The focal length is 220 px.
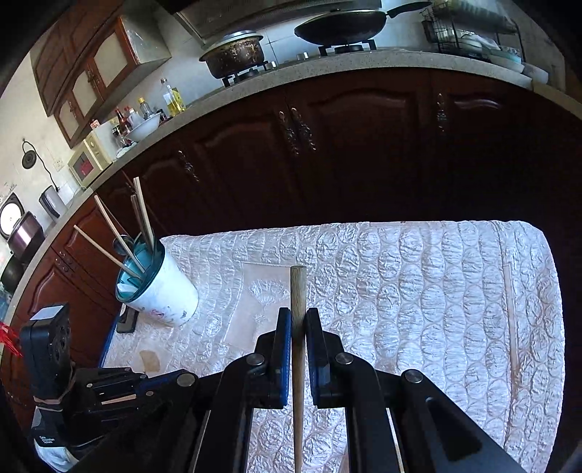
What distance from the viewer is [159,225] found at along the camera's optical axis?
3.314ft

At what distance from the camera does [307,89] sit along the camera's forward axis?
0.465 meters

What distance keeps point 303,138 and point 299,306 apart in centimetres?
59.9

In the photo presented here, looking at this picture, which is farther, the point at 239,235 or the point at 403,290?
the point at 239,235

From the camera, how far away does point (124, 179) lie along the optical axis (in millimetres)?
790

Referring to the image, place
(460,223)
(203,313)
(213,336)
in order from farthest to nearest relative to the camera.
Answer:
(203,313) > (213,336) > (460,223)

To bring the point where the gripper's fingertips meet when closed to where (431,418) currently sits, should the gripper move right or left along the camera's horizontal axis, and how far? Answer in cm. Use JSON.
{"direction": "right", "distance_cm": 4.0}

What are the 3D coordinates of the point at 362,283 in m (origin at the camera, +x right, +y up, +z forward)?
(0.088, -0.031, 0.275)

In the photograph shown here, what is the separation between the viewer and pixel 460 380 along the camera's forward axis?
16.8cm

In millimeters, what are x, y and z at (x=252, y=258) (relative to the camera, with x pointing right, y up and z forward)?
(-62, 1, 343)

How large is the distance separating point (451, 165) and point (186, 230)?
44.42 inches

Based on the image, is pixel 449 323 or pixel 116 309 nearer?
pixel 449 323

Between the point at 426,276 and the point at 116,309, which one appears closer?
the point at 426,276

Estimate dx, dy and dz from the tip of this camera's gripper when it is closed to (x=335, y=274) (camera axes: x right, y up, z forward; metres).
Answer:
(0.055, 0.015, 0.162)

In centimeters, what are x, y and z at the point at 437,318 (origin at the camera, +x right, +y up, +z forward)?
(17.0, -7.0, 21.9)

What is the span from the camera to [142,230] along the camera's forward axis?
11.62 inches

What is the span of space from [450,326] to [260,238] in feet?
0.961

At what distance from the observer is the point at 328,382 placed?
7.0cm

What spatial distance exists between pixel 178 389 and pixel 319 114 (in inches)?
25.32

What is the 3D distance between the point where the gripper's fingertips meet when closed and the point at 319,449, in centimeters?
17.2

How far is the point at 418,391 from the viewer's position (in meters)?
0.057

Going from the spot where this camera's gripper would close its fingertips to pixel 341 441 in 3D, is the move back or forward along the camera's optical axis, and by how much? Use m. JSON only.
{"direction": "forward", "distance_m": 0.043}

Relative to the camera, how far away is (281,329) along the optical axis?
101mm

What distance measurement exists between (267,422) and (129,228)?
134.6cm

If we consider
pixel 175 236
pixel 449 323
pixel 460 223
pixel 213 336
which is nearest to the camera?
pixel 449 323

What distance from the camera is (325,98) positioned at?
479 millimetres

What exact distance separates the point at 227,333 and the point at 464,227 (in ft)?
1.194
